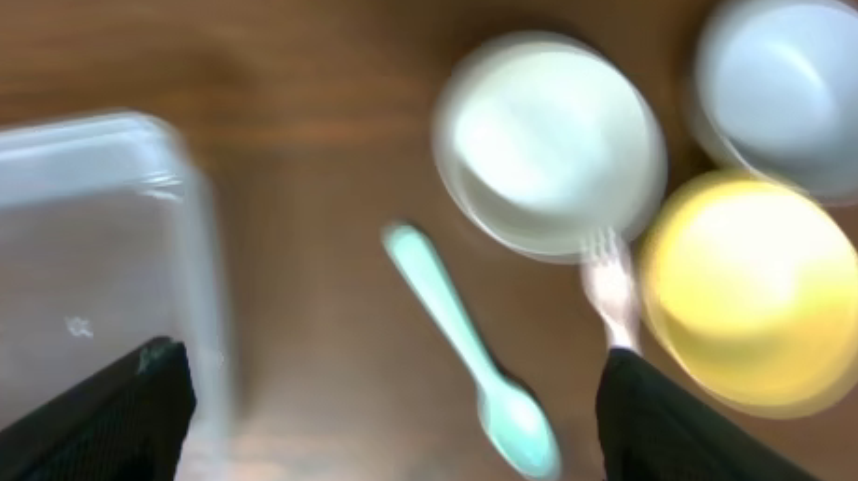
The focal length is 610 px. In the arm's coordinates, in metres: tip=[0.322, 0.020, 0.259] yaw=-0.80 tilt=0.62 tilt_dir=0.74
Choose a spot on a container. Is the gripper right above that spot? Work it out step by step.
Container: pixel (8, 248)
Spot straight below the gripper: (378, 317)
Error right in the image ≈ -0.224 m
Error up in the image ≈ 0.039 m
Image right, in the arm's axes = (cos(yaw), sin(yaw)) = (cos(-0.80), sin(-0.80)) = (0.697, -0.717)
Image up, in the arm's axes = (-sin(yaw), cos(yaw)) = (0.717, 0.697)
Move = error right × image right + error up × image up = -0.224 × (0.697, -0.717) + 0.039 × (0.717, 0.697) = (-0.128, 0.188) m
Target = tip + move = (0.322, 0.020) + (-0.128, 0.188) = (0.194, 0.208) m
Distance to move = √((-0.128)² + 0.188²) = 0.227 m
Lined up (within 0.02 m)? 0.227 ≥ 0.02, so no
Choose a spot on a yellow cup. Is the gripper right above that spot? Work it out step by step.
Yellow cup: pixel (754, 278)
Spot straight below the gripper: (378, 317)
Error right in the image ≈ 0.227 m
Error up in the image ≈ 0.023 m
Image right, in the arm's axes = (cos(yaw), sin(yaw)) = (cos(-0.80), sin(-0.80)) = (0.697, -0.717)
Image up, in the arm's axes = (-sin(yaw), cos(yaw)) = (0.717, 0.697)
Move = error right × image right + error up × image up = 0.227 × (0.697, -0.717) + 0.023 × (0.717, 0.697) = (0.175, -0.147) m
Target = tip + move = (0.322, 0.020) + (0.175, -0.147) = (0.497, -0.127) m
Distance to move = √(0.175² + (-0.147)²) = 0.229 m
Lined up (within 0.02 m)? 0.229 ≥ 0.02, so no
